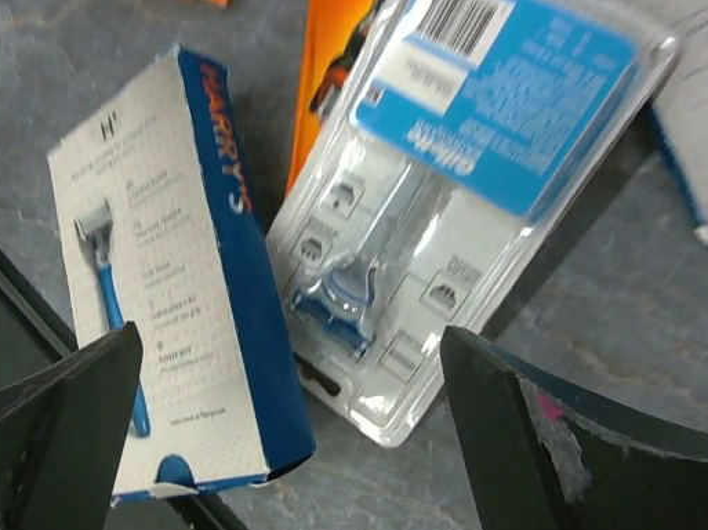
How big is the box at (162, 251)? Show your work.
Physical span ≈ 19.0 cm
Opposite edges: (124, 89), (219, 489)
Span in the image = √((219 − 124)² + (489 − 89)²) = 411 px
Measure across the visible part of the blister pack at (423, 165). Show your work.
Physical span ≈ 10.2 cm
Opposite edges: (337, 103), (538, 247)
Span in the image = √((538 − 337)² + (247 − 103)²) = 247 px
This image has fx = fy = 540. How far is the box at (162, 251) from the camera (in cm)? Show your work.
Distance = focal length × physical span / span in the image = 540 × 19.0 / 411 = 25.0 cm
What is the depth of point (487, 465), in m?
0.12
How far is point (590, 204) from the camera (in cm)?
23.0
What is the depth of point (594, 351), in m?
0.22
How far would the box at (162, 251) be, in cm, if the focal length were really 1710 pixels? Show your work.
Distance = focal length × physical span / span in the image = 1710 × 19.0 / 411 = 79.1 cm
